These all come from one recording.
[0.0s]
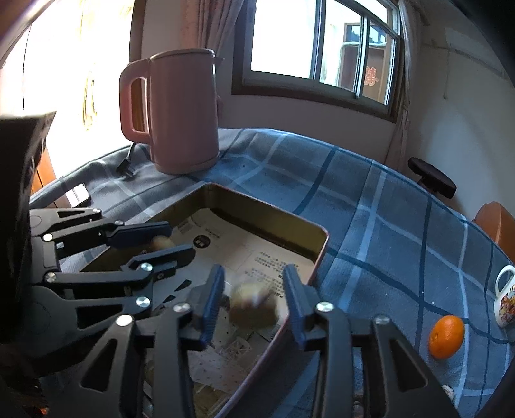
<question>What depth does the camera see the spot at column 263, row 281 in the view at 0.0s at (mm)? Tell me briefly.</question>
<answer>It's 180 millimeters away.</answer>
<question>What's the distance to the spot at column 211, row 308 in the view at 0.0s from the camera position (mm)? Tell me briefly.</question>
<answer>Approximately 81 millimeters.</answer>
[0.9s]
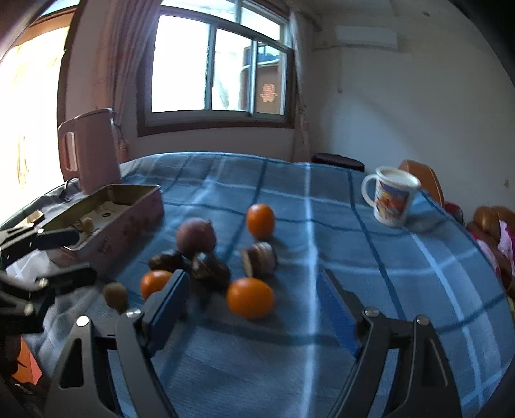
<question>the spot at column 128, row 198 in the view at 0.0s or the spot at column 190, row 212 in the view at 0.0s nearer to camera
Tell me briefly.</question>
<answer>The spot at column 190, row 212 in the view at 0.0s is nearer the lens.</answer>
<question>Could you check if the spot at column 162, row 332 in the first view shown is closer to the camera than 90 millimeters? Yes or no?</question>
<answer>Yes</answer>
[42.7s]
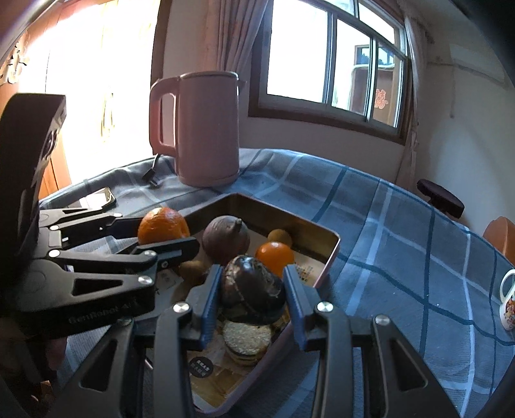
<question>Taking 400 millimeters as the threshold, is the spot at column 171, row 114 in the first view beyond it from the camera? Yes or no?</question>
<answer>No</answer>
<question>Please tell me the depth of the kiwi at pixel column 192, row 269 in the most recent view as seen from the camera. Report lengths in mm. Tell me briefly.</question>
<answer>172 millimeters, roughly.</answer>
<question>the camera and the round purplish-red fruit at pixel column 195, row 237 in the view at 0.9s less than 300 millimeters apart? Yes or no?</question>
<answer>Yes</answer>
